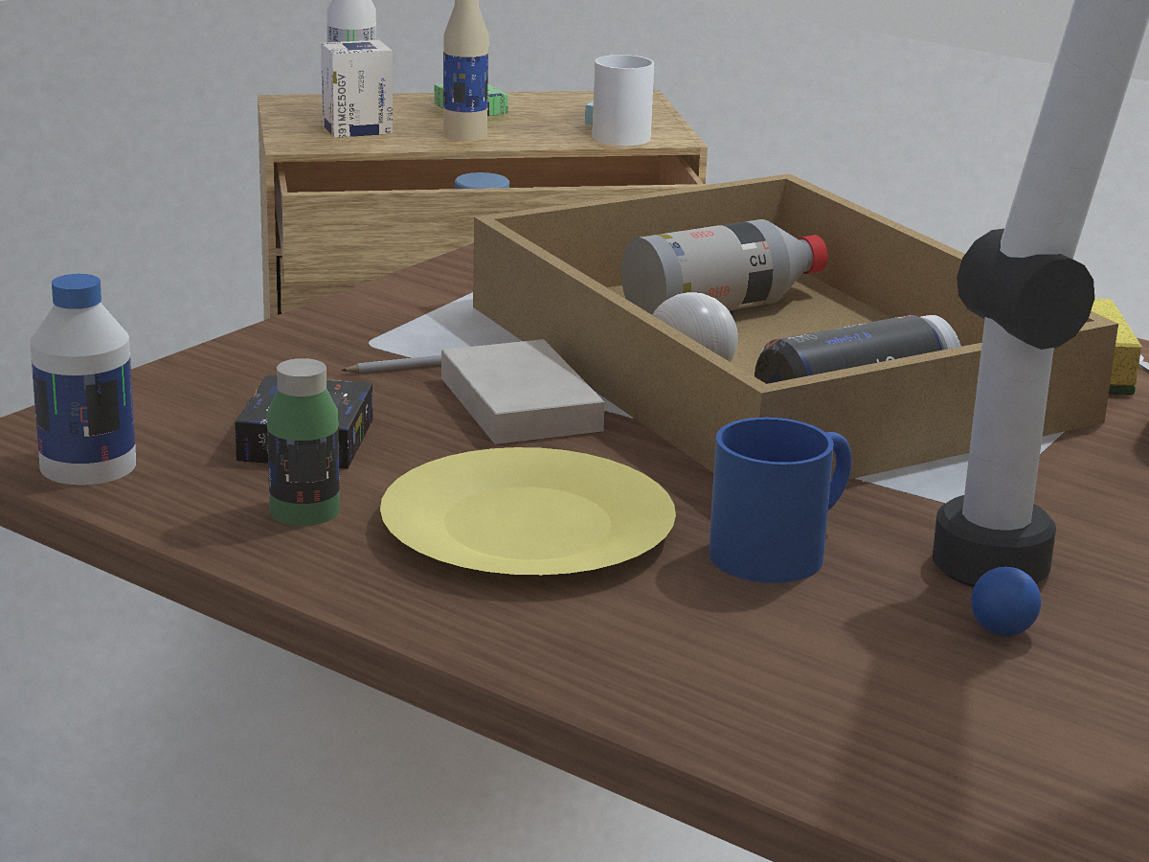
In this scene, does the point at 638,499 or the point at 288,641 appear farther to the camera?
the point at 638,499

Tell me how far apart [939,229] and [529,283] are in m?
3.25

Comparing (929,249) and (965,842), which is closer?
(965,842)

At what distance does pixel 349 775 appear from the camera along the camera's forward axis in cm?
256.2

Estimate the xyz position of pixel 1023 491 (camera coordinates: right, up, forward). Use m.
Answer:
(0.264, -0.036, 1.227)

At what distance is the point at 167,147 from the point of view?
200.34 inches

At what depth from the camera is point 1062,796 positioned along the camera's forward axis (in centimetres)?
103.6

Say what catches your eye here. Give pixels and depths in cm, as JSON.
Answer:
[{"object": "box", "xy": [522, 392], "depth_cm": 143.8}, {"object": "bottle", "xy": [719, 264], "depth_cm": 161.1}]

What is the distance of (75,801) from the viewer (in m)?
2.49

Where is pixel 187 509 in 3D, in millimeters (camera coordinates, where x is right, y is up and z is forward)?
(-243, -49, 1306)

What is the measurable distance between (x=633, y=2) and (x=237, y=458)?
566.6 centimetres

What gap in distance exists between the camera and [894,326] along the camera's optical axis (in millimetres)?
1457

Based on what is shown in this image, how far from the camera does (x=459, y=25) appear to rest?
2755 millimetres

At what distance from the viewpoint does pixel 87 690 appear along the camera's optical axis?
8.952 ft

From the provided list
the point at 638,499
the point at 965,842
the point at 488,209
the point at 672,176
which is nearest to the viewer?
the point at 965,842

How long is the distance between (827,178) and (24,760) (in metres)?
2.95

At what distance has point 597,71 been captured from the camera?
2.80m
